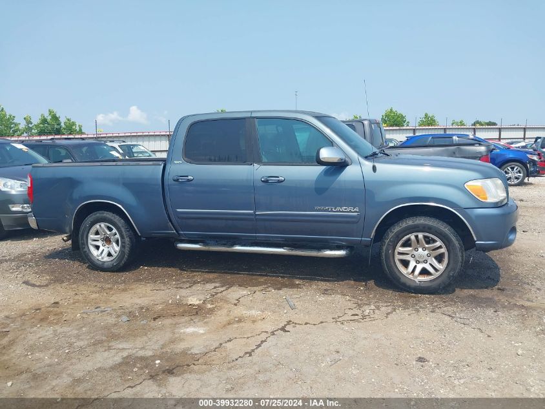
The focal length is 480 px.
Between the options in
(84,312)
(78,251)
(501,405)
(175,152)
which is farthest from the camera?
(78,251)

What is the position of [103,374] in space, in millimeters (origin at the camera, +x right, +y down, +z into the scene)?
(-1250, 1257, 3520)

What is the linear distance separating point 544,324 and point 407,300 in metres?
1.21

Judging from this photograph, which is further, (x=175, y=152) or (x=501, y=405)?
(x=175, y=152)

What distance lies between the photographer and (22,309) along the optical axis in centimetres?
494

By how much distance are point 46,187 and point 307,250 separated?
351cm

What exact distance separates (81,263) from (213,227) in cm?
223

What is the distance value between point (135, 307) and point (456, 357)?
3.06 metres

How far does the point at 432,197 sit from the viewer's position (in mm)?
4827

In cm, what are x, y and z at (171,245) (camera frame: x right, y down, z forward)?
(-152, 62, 715)

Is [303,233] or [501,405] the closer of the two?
[501,405]

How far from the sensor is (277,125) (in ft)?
17.9

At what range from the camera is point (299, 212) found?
17.1 feet

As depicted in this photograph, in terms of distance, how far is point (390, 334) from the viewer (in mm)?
4042

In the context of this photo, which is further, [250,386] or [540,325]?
[540,325]

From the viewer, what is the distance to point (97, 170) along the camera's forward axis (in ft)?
19.5

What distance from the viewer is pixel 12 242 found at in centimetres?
813

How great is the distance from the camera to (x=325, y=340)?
13.0 feet

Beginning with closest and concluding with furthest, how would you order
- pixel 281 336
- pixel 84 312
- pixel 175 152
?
pixel 281 336
pixel 84 312
pixel 175 152

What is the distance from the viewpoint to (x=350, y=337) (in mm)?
4003

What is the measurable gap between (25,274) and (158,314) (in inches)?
103

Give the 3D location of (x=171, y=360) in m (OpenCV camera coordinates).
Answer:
(-0.79, 1.21, 3.70)

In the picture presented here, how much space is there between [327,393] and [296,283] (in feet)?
7.47
